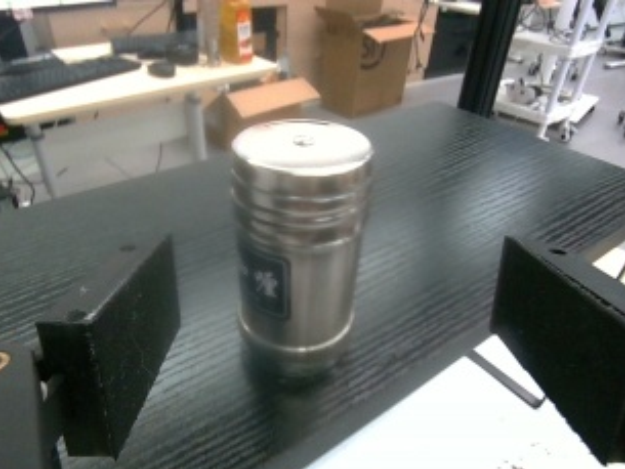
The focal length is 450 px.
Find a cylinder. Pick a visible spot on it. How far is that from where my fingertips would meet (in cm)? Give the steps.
Where the fingertips would meet: pixel (329, 275), depth ≈ 11.4 cm
Cylinder: pixel (302, 179), depth ≈ 11.3 cm
Ahead = object depth - fingertip depth = 11.3 - 11.4 = -0.1 cm
Right of the fingertips ≈ -0.7 cm
Down from the fingertips ≈ -2.4 cm
Straight-line distance = sqrt(ahead^2 + right^2 + down^2) = sqrt((-0.1)^2 + (-0.7)^2 + (-2.4)^2) = 2.5 cm
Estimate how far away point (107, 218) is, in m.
0.24
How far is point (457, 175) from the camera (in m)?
0.29
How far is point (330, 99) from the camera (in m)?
2.86
